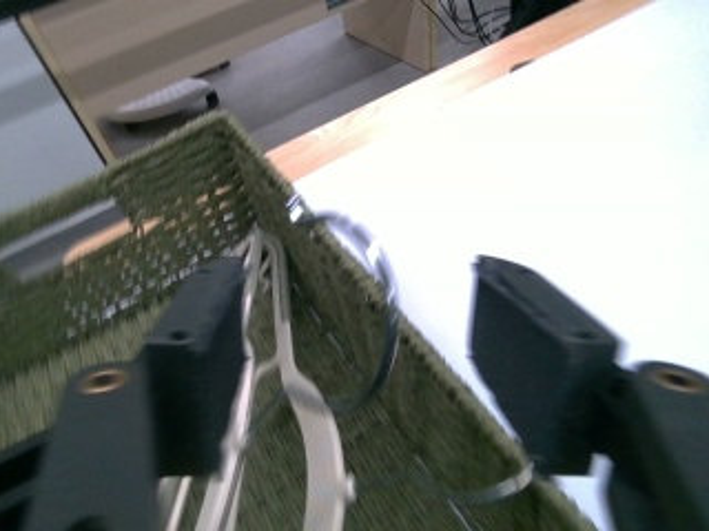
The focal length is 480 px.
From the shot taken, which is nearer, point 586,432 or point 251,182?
point 586,432

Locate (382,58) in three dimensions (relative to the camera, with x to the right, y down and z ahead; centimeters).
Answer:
(10.3, -81.0, 189.1)

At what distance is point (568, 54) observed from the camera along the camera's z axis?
0.534m

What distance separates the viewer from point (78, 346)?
0.340m

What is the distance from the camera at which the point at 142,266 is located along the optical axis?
1.127 feet

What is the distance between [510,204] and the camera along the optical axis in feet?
1.287

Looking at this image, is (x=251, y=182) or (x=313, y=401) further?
(x=251, y=182)

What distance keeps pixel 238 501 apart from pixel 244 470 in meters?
0.017

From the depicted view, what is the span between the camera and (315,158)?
1.634ft

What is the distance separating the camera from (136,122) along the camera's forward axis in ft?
5.849

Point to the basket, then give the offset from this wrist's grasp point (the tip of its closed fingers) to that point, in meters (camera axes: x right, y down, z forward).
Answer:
(284, 366), offset (-0.044, 0.056, 0.187)

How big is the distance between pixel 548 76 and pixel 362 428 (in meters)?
0.419

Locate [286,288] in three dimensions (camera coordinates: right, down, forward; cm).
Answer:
(-4.8, 1.6, 33.3)

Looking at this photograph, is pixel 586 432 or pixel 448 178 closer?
pixel 586 432

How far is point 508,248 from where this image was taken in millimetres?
361

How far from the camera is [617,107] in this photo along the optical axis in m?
0.457

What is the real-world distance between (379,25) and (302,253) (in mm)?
1854
